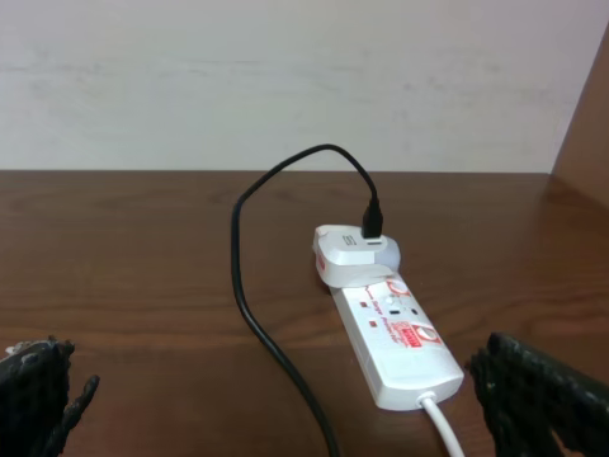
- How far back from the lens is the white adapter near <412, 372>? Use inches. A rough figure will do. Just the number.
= 11
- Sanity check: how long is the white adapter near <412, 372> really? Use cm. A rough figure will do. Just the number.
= 15
